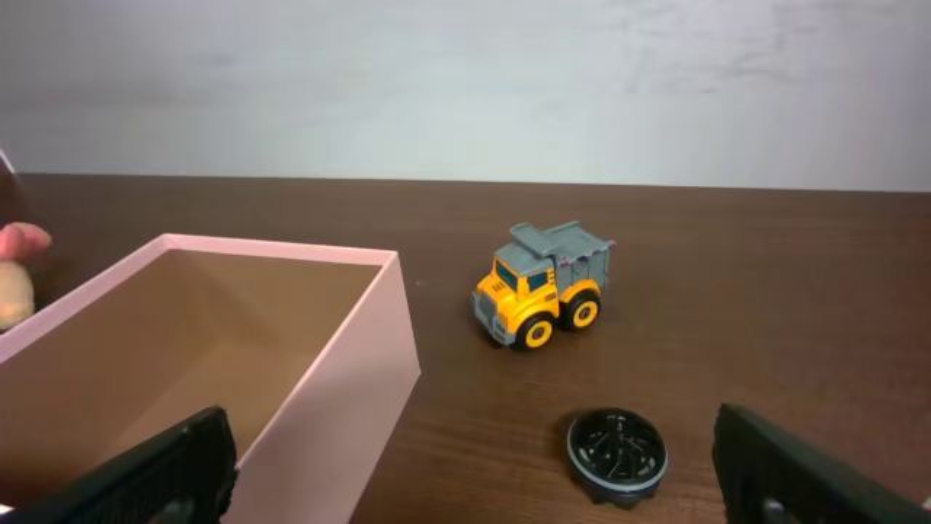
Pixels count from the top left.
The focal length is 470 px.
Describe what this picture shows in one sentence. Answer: Between two black gripper fingers, a dark brown wooden surface holds an open box, a toy dump truck and a round black object, with part of a pink and cream item at the left edge and a pale wall behind.
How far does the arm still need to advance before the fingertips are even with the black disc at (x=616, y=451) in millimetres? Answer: 115 mm
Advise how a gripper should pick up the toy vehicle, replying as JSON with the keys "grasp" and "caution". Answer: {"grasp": "Close the jaws gently on the two long sides of the body, above the wheels.", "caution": "It may roll if pushed, so centre the jaws before closing and avoid squeezing hard."}
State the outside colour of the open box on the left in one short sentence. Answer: The outside of the box is pale pink.
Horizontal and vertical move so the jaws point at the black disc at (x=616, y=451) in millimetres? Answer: right by 82 mm, down by 127 mm
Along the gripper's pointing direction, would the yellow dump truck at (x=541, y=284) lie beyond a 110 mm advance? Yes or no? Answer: yes
